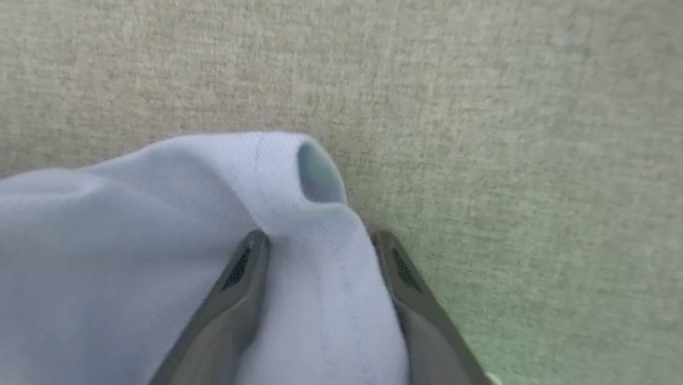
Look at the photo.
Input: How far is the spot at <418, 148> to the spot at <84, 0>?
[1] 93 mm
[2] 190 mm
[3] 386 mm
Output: [1]
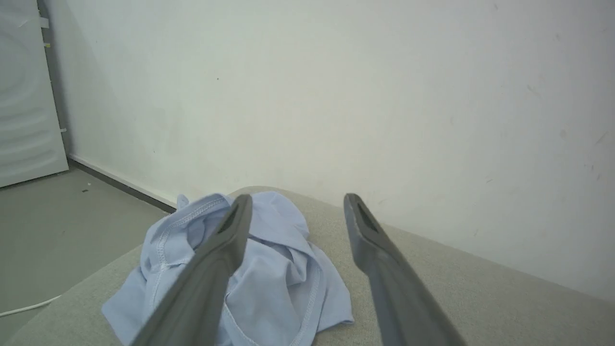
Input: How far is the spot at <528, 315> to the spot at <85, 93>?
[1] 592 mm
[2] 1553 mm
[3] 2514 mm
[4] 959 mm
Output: [2]
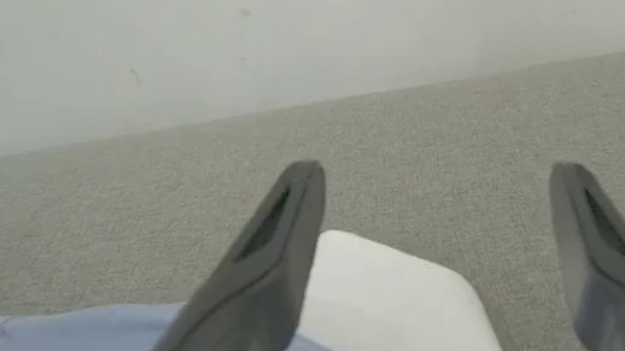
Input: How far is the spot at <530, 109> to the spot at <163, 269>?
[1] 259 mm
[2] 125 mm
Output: [1]
